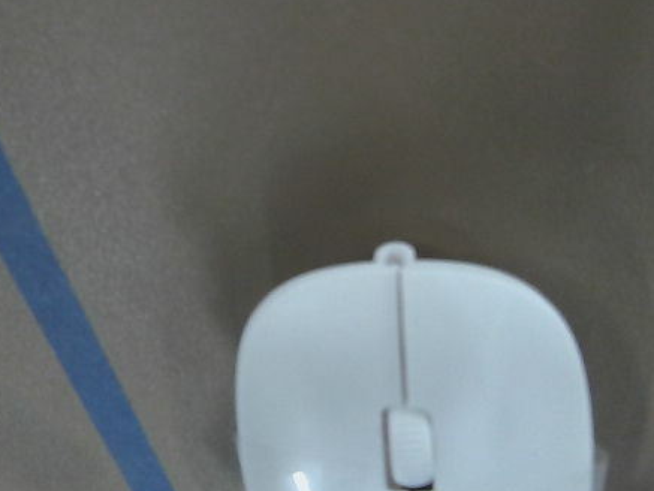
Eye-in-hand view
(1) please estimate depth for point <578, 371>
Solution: Roughly 11.9 cm.
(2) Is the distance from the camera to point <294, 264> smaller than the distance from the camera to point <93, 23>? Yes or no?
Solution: No.
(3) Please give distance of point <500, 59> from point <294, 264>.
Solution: Roughly 5.2 cm.
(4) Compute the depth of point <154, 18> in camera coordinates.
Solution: Roughly 10.3 cm.
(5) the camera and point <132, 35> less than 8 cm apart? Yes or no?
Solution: No.
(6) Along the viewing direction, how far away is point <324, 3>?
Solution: Roughly 10.0 cm.
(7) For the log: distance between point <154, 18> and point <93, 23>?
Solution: Roughly 1.0 cm.
